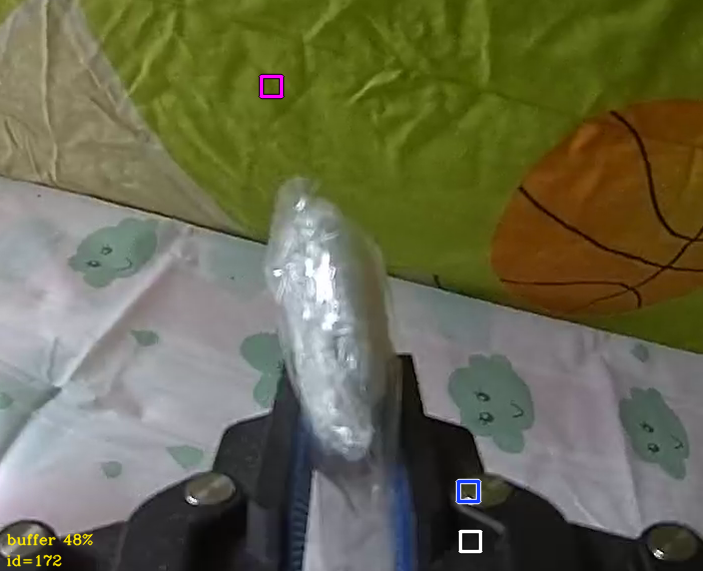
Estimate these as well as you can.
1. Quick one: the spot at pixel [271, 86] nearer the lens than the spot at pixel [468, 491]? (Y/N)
N
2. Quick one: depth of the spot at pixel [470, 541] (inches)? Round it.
3 inches
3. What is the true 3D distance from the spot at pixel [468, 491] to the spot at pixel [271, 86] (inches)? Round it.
9 inches
